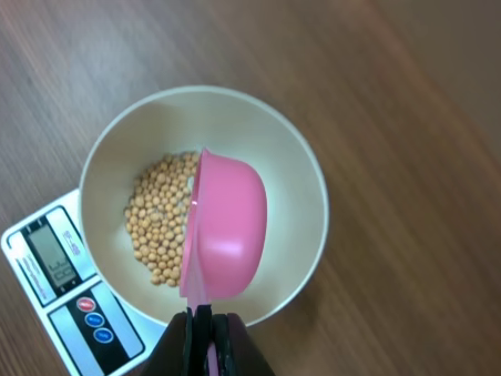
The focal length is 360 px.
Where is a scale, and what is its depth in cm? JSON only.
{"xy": [104, 336], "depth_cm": 29.0}
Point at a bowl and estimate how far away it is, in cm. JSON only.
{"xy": [187, 118], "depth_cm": 27.9}
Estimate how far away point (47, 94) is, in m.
0.353
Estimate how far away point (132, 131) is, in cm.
26.2
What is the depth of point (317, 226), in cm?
25.1
